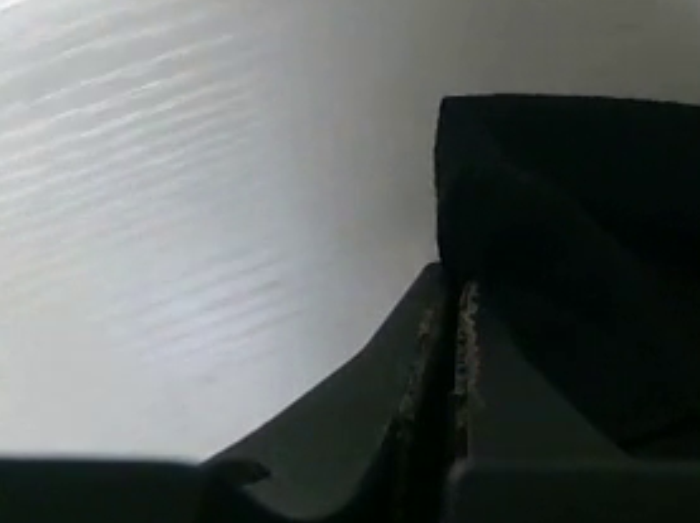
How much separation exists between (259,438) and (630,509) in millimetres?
58

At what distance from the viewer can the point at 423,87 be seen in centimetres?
20.0

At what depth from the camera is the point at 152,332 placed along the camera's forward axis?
225mm

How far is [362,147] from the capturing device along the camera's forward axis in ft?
0.677

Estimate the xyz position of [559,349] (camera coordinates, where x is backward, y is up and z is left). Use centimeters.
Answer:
(-22.3, -2.0, -4.7)

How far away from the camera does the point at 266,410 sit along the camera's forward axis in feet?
0.780

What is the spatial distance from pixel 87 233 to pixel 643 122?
118 millimetres

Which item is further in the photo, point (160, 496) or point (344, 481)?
point (344, 481)

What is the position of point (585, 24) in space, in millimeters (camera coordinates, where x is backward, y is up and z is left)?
(-195, 48, -48)

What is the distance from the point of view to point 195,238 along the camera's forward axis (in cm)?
21.5

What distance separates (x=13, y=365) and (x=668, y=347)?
14.4cm

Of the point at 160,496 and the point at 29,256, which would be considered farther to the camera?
the point at 29,256

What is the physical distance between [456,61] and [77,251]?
3.43 inches

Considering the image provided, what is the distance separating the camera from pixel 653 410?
233 millimetres

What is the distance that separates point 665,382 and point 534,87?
3.10 inches

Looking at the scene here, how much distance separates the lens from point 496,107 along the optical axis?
19.9 cm

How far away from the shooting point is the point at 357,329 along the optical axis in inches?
8.99

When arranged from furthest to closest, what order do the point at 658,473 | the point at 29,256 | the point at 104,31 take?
the point at 29,256, the point at 104,31, the point at 658,473

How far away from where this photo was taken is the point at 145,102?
199 mm

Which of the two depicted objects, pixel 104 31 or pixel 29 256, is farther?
pixel 29 256

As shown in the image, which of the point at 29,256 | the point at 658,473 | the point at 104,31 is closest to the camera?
the point at 658,473

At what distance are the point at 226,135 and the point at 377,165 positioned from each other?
0.031 metres

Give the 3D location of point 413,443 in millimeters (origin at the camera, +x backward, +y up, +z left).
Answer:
(-85, -15, -5)
